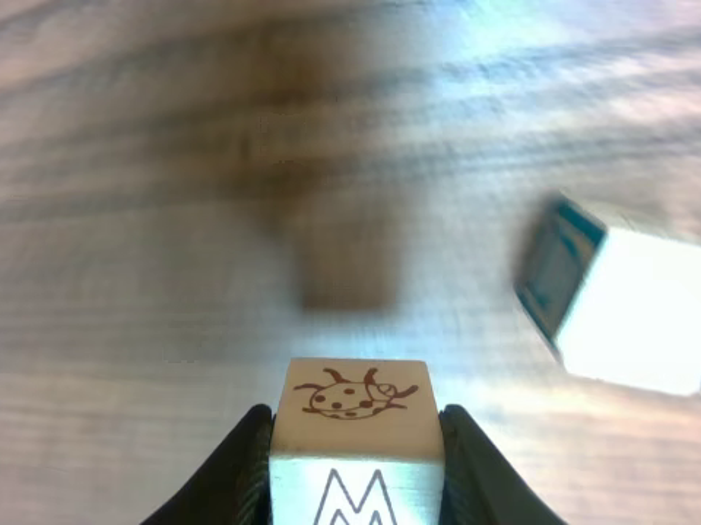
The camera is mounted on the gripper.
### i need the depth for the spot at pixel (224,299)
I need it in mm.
approx. 132 millimeters

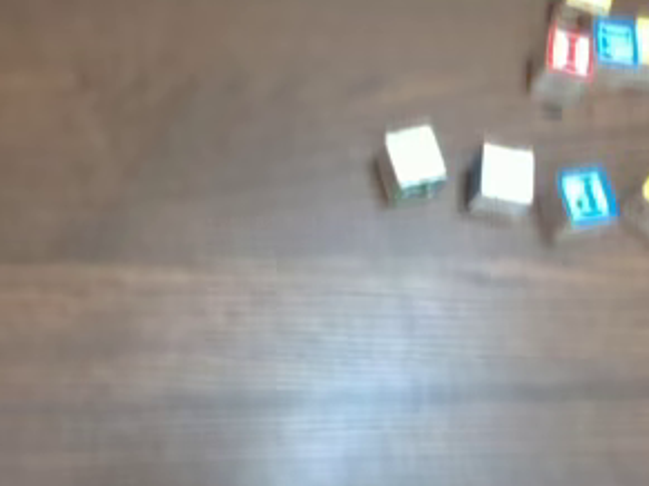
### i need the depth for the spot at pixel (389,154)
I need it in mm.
approx. 406 millimeters

